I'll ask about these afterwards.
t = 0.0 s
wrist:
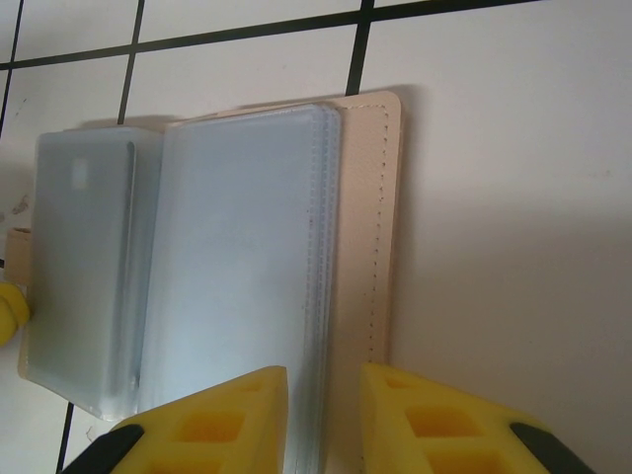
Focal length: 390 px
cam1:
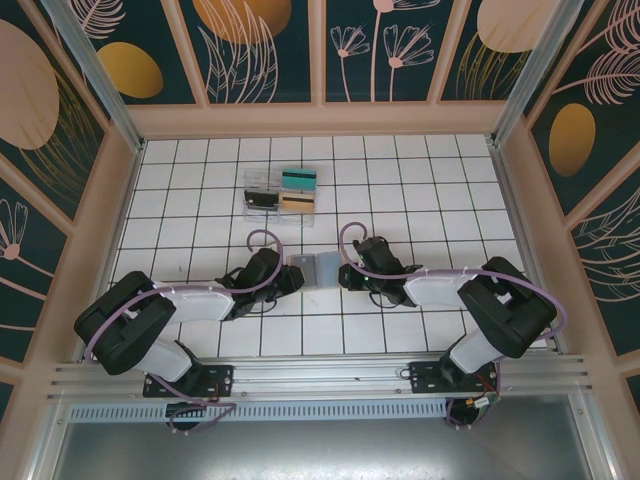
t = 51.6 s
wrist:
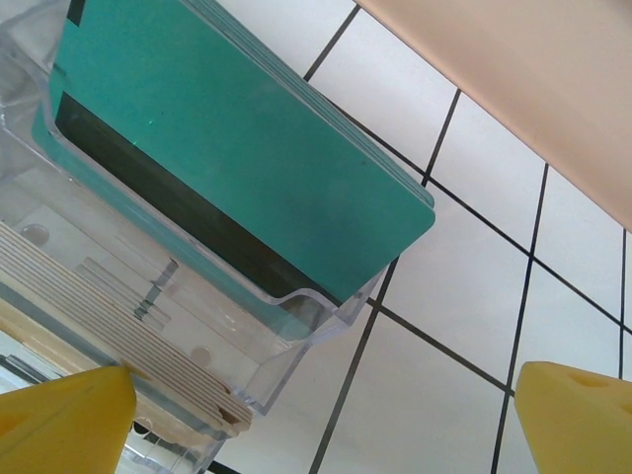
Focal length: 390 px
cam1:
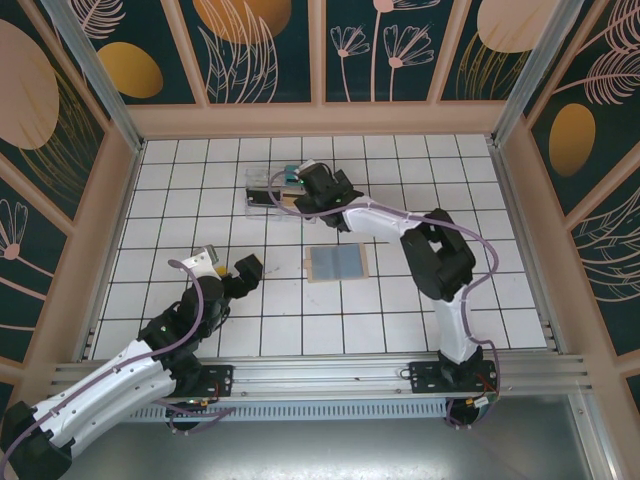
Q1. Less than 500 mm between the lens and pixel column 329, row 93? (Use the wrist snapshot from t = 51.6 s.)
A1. Yes.

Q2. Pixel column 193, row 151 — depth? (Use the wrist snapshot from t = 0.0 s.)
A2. Seen from the camera, pixel column 193, row 151 lies at a depth of 121 mm.

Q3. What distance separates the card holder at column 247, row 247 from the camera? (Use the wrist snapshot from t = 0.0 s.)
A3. From the look of it, the card holder at column 247, row 247 is 107 mm from the camera.

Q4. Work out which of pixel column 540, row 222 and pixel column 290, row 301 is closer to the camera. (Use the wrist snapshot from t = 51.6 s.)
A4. The nearer to the camera, of pixel column 540, row 222 and pixel column 290, row 301, is pixel column 290, row 301.

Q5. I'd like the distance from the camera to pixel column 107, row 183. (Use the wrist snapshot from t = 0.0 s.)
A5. The distance between the lens and pixel column 107, row 183 is 132 mm.

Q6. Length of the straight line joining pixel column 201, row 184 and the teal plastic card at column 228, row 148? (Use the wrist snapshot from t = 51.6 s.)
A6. Straight-line distance, pixel column 201, row 184 to the teal plastic card at column 228, row 148: 11 mm.

